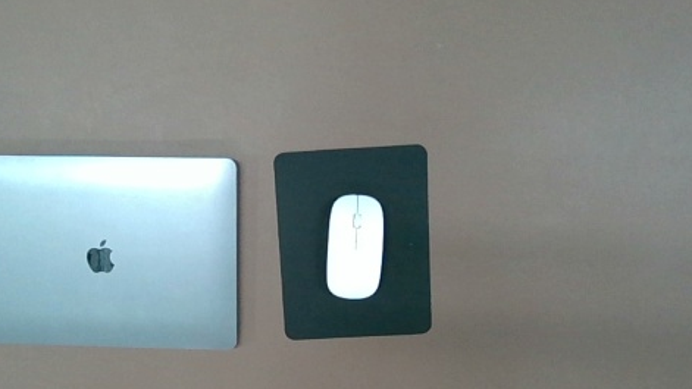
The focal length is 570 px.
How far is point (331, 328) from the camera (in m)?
0.643
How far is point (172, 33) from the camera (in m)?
0.597
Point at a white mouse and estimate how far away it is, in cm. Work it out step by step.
Pixel: (354, 228)
Edges: (354, 194), (354, 298)
Size in the image = 298 − 194 = 104 px
Physical size ≈ 11.2 cm
Depth = focal length × physical size / size in the image = 570 × 11.2 / 104 = 61.4 cm
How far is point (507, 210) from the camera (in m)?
0.617
